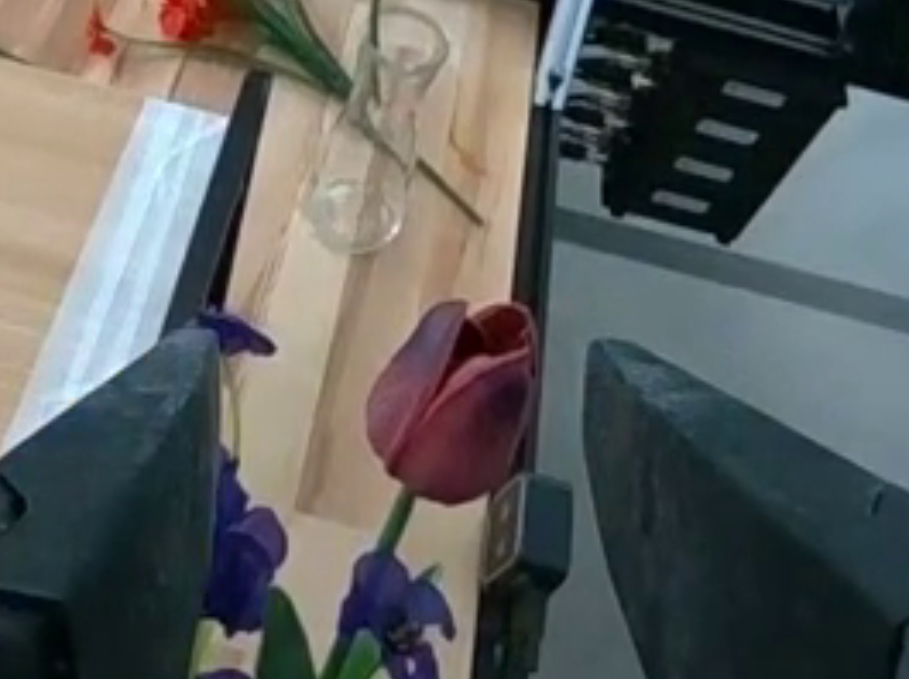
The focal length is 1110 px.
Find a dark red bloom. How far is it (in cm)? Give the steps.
Position in the image: (457, 382)
Opposite edges: (452, 303), (452, 502)
Span in pixels = 502 - 303 = 199 px
Physical span: about 4.3 cm
Distance = focal length * physical span / span in pixels = 1110 * 4.3 / 199 = 24.0 cm
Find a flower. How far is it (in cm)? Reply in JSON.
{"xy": [396, 605], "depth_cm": 24.6}
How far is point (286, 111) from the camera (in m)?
0.70
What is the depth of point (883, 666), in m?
0.06
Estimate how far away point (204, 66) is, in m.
0.71
